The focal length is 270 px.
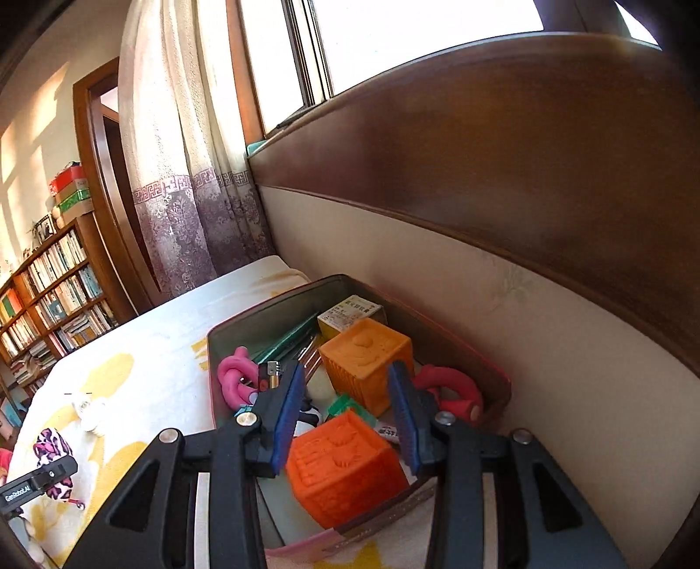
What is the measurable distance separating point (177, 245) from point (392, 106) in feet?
2.536

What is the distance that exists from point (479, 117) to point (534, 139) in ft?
0.102

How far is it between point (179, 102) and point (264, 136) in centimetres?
37.3

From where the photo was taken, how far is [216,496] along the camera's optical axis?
0.045 meters

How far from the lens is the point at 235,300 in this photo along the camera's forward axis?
44.7 cm

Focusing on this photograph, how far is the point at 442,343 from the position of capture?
198 millimetres

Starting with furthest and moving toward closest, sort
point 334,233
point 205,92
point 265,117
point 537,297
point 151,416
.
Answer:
point 265,117
point 205,92
point 334,233
point 151,416
point 537,297

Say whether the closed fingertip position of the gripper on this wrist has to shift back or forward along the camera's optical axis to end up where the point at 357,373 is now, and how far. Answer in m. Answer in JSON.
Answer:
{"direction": "forward", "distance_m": 0.048}

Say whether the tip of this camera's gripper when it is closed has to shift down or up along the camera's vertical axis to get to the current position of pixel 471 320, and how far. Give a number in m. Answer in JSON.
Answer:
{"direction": "up", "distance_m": 0.021}

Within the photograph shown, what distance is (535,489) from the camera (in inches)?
1.66

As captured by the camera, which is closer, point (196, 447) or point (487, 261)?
point (196, 447)

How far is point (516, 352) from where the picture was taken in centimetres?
14.6

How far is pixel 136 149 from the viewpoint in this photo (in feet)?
1.786

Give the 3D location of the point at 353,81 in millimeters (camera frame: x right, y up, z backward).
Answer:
(19, 410, -384)

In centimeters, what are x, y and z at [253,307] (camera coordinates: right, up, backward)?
(-10.1, -1.0, -28.8)

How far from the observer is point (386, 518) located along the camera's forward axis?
105 mm

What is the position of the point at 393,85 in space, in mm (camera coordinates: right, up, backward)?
(32, 136, -129)

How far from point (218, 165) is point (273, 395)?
36.34 inches

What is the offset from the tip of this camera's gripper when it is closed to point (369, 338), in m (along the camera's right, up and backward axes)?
(0.019, 0.006, -0.080)

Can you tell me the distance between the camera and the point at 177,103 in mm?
579

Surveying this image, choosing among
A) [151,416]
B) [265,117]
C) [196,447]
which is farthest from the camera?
[265,117]

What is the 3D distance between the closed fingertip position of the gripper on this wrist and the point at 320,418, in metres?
0.096

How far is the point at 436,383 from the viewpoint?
0.182 meters

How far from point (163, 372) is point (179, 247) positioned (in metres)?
0.531

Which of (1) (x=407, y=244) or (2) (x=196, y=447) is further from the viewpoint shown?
(1) (x=407, y=244)

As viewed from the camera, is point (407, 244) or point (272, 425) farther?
point (407, 244)
